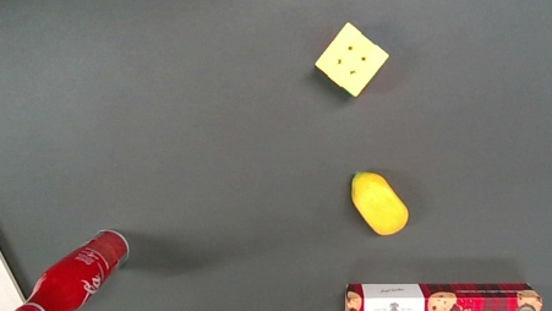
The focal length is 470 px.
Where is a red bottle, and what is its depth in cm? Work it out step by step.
Location: (74, 279)
Edge pixels: (48, 269), (82, 303)
Size in pixels = sqrt((82 - 48)^2 + (303 - 269)^2) = 48 px
Physical size: about 5.0 cm
Distance from the camera = focal length * physical size / size in pixels = 470 * 5.0 / 48 = 49.0 cm
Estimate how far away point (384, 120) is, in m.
0.575
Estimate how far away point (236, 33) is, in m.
0.554
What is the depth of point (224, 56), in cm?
55.9
